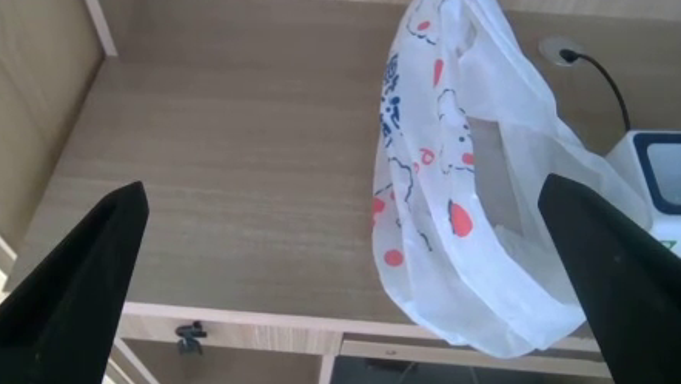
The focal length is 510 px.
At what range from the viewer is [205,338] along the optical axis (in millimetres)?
497

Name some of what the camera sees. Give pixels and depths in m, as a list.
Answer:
- bag [464,176]: 0.381 m

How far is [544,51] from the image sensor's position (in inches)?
26.24

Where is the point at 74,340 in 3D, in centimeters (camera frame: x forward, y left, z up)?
(8.6, 4.7, -2.6)

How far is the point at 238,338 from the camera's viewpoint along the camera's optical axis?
0.51 metres

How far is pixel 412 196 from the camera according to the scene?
1.417 feet

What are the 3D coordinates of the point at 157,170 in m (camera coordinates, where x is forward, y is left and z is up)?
(0.510, 0.186, 0.021)

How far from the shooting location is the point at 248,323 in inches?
17.38

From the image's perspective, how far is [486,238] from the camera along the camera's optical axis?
372 millimetres

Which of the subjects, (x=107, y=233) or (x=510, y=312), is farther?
(x=510, y=312)

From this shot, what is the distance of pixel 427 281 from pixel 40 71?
0.42 m

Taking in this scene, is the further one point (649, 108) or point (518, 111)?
point (649, 108)

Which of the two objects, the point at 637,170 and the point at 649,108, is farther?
the point at 649,108

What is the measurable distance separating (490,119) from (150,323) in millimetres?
400

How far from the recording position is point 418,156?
1.412ft

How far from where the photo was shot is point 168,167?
1.681ft

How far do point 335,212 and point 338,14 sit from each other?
1.029ft

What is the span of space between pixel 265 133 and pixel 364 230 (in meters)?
0.16
